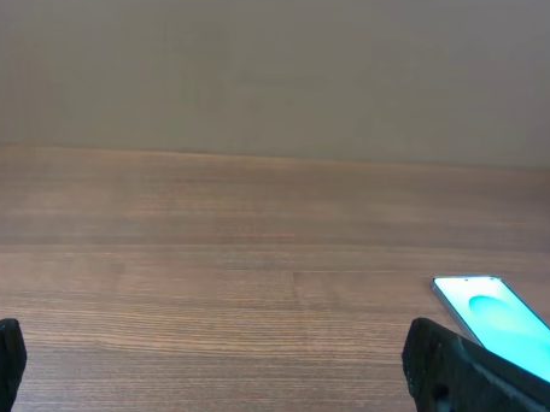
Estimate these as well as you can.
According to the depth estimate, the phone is 13.1 inches from the camera.
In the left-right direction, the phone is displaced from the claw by 9.4 inches right.
